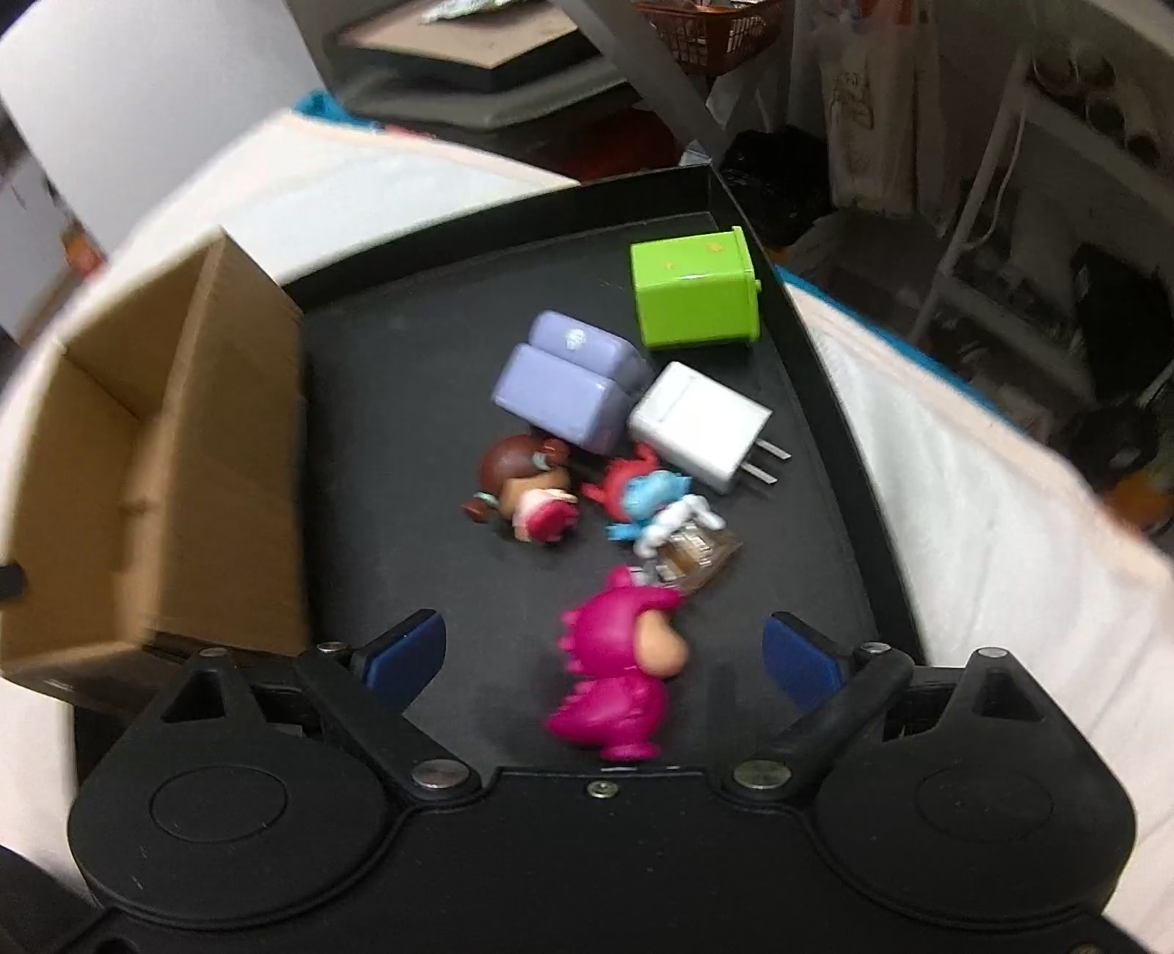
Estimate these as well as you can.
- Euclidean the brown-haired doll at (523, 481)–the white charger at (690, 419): 6.7 centimetres
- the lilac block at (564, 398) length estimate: 5.1 centimetres
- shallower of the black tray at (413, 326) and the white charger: The white charger
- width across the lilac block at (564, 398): 2.6 centimetres
